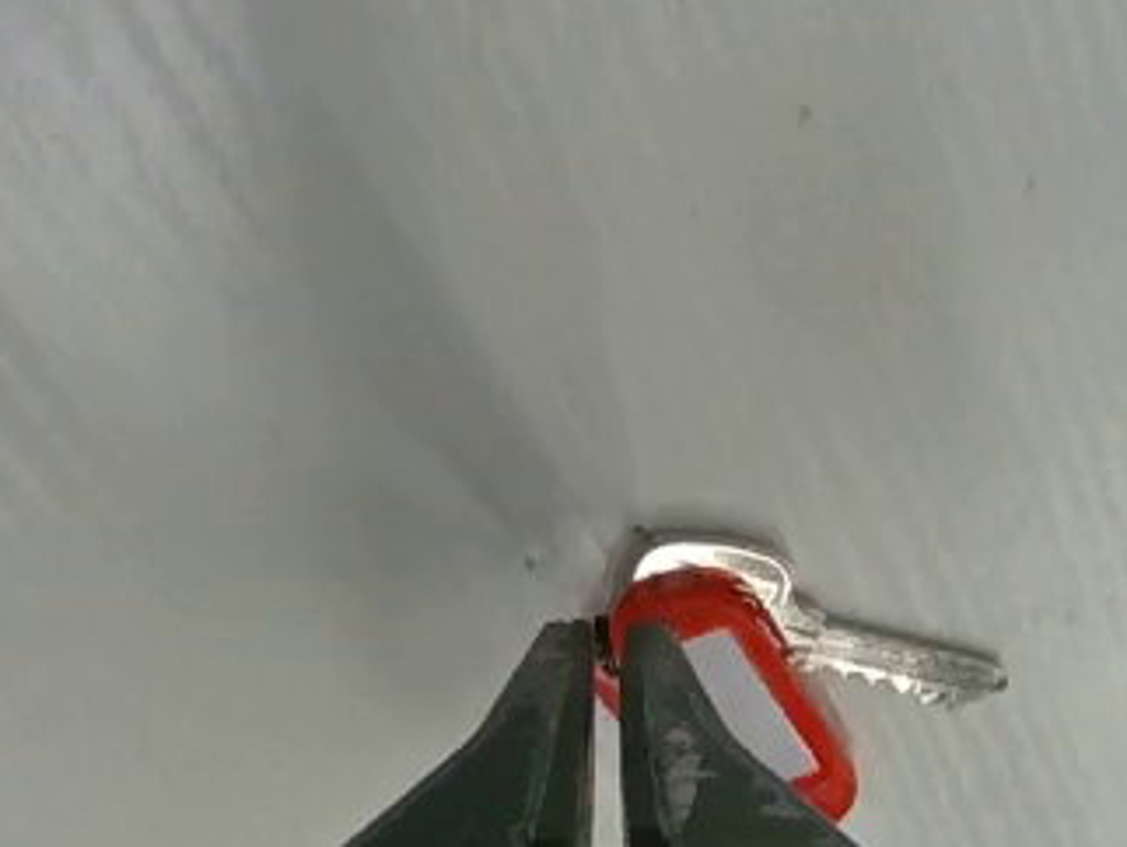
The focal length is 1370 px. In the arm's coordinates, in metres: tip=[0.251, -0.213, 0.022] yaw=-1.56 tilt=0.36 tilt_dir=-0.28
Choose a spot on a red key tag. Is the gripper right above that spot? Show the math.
Red key tag: at (768, 705)
Where the gripper would land: (591, 585)
Gap right in the picture ≈ 0.021 m
Gap up in the picture ≈ -0.019 m
Picture right, in the arm's axes = (cos(yaw), sin(yaw)) = (cos(-1.56), sin(-1.56)) = (0.011, -1.000)
Picture up, in the arm's axes = (-sin(yaw), cos(yaw)) = (1.000, 0.011)
Move = gap right · picture right + gap up · picture up = 0.021 · (0.011, -1.000) + (-0.019) · (1.000, 0.011) = (-0.019, -0.021) m
Goal = tip + move = (0.251, -0.213) + (-0.019, -0.021) = (0.232, -0.234) m
Distance to move = √((-0.019)² + (-0.021)²) = 0.028 m
Lined up (within 0.02 m)? 0.028 ≥ 0.02, so no
